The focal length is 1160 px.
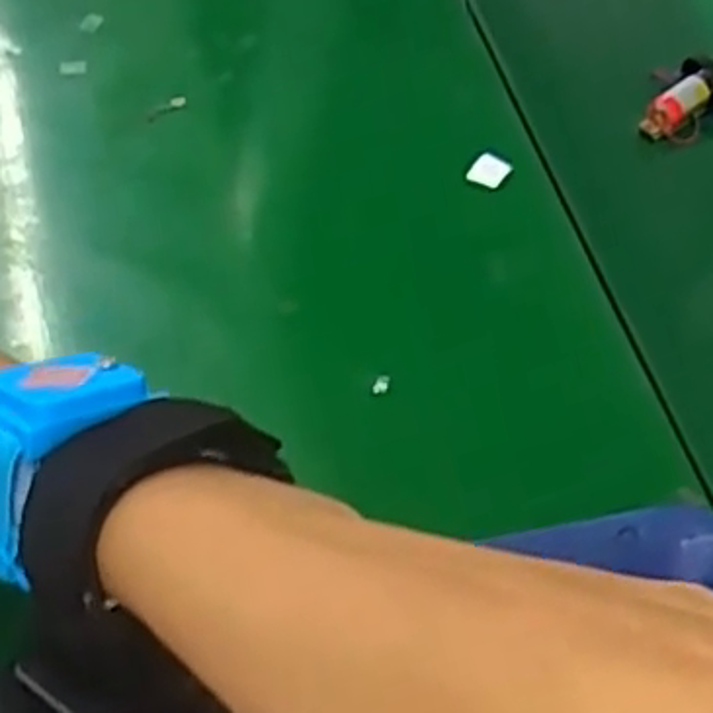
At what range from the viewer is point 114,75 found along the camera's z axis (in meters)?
0.546

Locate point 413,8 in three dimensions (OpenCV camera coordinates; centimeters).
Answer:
(2.9, -18.2, 60.2)

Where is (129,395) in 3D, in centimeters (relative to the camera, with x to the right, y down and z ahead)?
(-5.0, 0.8, 25.4)

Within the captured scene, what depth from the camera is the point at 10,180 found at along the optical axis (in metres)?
0.496

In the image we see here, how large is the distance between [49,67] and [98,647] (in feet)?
1.214

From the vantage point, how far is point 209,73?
55.7 cm

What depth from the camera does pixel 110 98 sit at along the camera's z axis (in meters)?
0.535

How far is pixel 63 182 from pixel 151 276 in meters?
0.064

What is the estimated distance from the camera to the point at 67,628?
0.783 feet

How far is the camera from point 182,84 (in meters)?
0.549

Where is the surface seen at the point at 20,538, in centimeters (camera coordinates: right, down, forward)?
(-7.0, 3.8, 24.2)

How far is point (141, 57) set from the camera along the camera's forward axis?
1.821 ft

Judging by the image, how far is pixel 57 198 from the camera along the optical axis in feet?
1.629

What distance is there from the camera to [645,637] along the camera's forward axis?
18.9 centimetres
